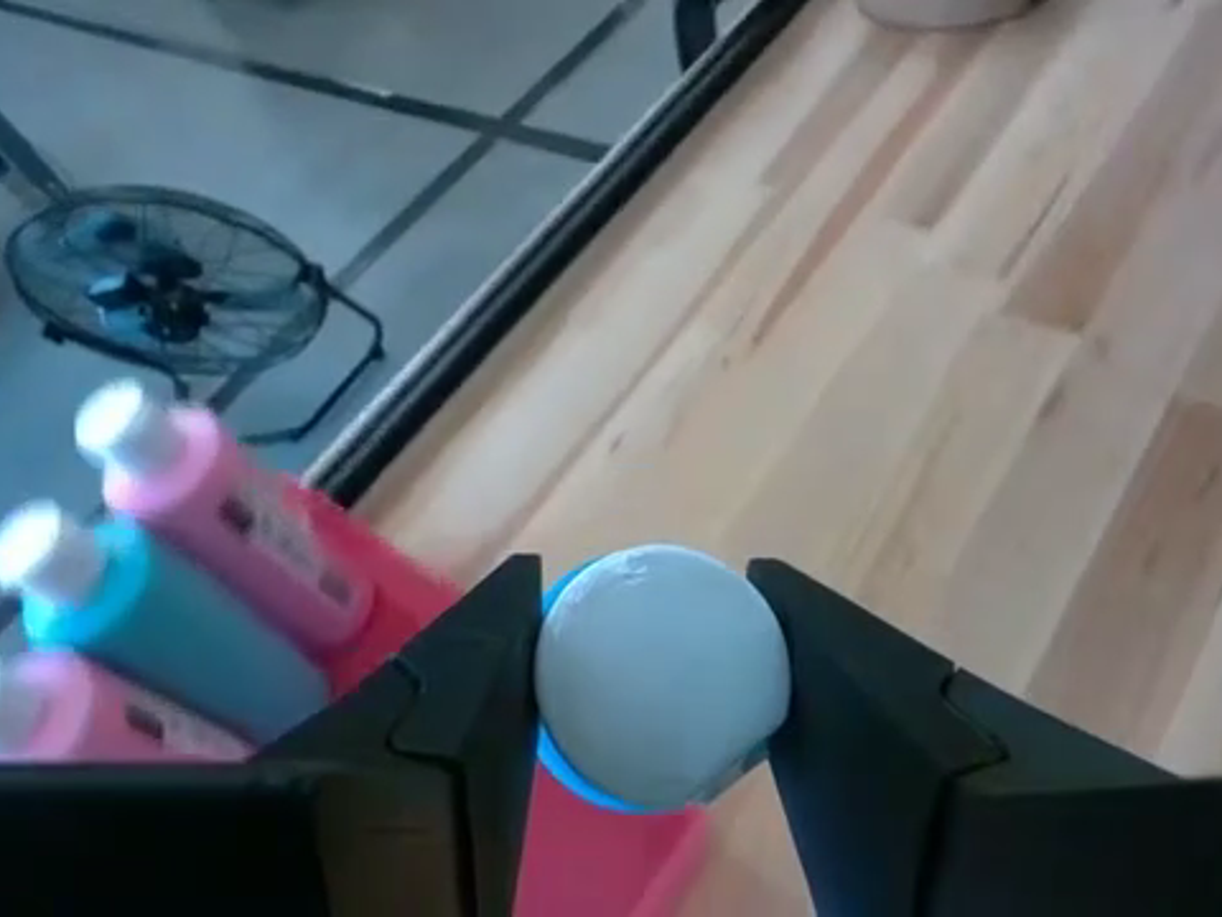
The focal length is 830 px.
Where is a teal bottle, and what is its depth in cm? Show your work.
Location: (123, 607)
Opposite edges: (133, 678), (184, 561)
Span in pixels = √((184 − 133)² + (678 − 561)²) = 128 px
Physical span ≈ 4.3 cm
Distance = focal length × physical span ÷ span in pixels = 830 × 4.3 ÷ 128 = 27.9 cm
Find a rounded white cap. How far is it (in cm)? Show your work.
Location: (44, 556)
Opposite edges: (35, 593), (60, 508)
Span in pixels = √((60 − 35)² + (593 − 508)²) = 89 px
Physical span ≈ 2.8 cm
Distance = focal length × physical span ÷ span in pixels = 830 × 2.8 ÷ 89 = 26.1 cm
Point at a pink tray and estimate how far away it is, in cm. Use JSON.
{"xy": [609, 864], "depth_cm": 31.1}
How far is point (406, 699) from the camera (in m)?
0.07
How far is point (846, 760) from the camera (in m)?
0.07
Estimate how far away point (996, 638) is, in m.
0.32
